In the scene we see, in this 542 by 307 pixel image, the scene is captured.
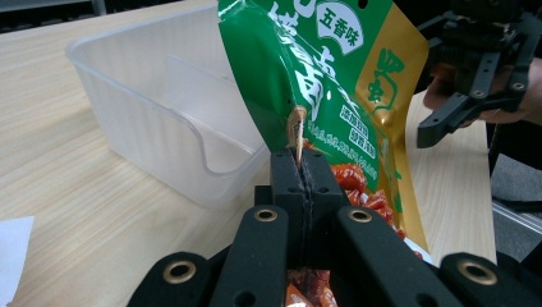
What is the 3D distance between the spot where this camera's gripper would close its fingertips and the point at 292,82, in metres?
0.037

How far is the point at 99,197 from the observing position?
21.2 centimetres

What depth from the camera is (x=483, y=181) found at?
32.3 cm

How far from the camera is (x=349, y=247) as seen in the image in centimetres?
6.3

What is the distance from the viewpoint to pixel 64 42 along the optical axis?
0.366 metres

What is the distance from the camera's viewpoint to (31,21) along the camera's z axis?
149.0 centimetres

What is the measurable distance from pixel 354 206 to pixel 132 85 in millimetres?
245

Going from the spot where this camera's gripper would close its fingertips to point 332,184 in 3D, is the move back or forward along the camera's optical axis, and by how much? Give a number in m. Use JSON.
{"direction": "back", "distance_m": 0.031}

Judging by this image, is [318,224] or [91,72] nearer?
[318,224]

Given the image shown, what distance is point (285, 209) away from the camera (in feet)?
0.256

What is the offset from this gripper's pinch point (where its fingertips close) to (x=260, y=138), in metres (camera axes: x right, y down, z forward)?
(-0.020, -0.022, 0.151)

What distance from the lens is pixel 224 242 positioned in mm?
206

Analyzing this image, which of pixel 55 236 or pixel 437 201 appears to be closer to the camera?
pixel 55 236

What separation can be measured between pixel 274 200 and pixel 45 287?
173 mm

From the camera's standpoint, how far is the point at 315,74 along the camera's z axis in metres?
0.128

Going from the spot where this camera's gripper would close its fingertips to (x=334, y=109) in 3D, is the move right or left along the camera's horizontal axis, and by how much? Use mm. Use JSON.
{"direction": "right", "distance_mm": 21}

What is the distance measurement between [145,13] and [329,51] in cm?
46.0

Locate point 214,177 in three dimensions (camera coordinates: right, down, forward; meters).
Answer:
(-0.038, 0.015, 0.183)

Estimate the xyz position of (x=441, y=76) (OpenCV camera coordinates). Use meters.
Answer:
(0.149, -0.068, 0.241)

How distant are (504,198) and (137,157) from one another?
163.7 centimetres

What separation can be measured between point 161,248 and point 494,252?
0.285m

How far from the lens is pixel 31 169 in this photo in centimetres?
21.8

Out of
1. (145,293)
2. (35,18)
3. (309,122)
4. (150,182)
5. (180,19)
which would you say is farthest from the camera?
(35,18)

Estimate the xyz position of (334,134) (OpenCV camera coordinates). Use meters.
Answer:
(0.031, -0.009, 0.135)

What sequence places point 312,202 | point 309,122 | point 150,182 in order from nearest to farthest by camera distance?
1. point 312,202
2. point 309,122
3. point 150,182

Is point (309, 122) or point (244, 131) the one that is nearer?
point (309, 122)

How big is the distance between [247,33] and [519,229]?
5.142 ft
